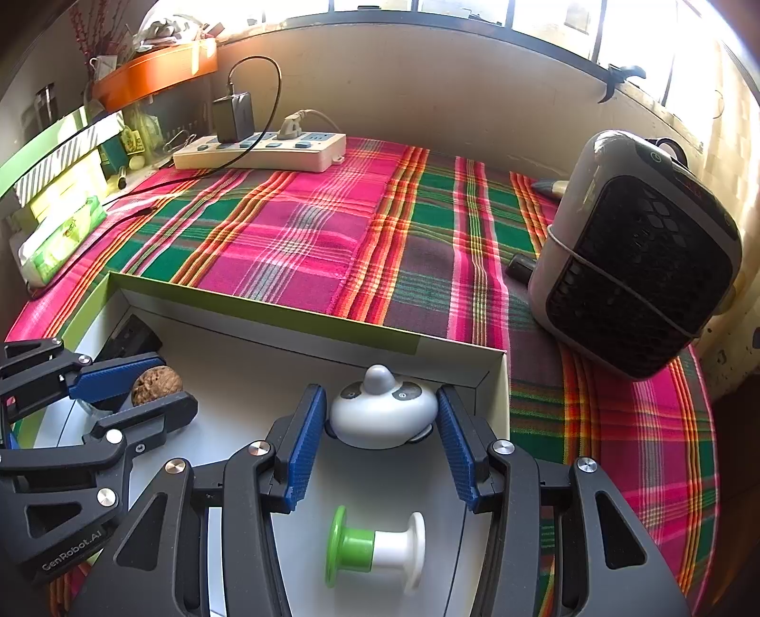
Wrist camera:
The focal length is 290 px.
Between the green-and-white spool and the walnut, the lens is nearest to the green-and-white spool.
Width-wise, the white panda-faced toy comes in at 3.6 centimetres.
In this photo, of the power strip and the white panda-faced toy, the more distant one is the power strip.
